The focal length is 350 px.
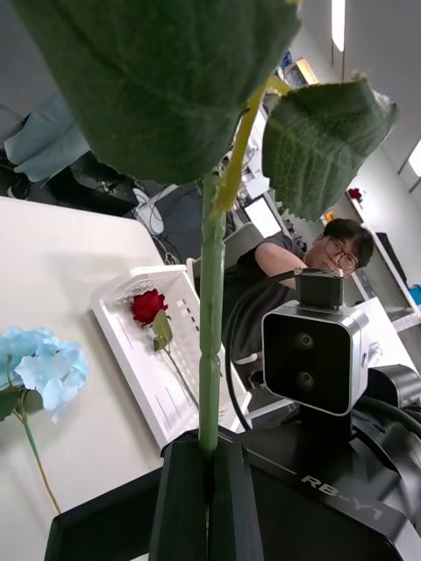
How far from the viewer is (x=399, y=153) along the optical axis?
4464mm

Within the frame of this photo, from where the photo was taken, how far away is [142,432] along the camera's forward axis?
2.029 feet

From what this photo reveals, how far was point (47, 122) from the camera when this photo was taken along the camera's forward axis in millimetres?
1584

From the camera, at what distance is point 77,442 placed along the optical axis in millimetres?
490

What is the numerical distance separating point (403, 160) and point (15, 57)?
442.5 cm

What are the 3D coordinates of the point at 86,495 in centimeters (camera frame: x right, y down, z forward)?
(-16.6, 29.3, 46.3)

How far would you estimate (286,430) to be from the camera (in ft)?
0.59

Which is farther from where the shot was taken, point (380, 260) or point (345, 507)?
point (380, 260)

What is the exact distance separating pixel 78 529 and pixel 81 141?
5.785 ft

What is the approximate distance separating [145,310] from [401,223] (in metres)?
4.87

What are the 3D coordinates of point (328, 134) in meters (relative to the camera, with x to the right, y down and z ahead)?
(0.028, -0.035, 0.081)

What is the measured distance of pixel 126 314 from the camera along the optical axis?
0.73 m

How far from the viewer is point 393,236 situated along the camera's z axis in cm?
468.2

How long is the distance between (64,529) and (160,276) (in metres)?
0.64

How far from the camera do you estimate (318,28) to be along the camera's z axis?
15.242 feet

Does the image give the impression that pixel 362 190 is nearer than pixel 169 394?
No

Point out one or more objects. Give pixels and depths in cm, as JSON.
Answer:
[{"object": "red flower", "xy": [146, 308], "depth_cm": 72.5}]

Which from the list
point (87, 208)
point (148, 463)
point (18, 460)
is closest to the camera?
point (18, 460)
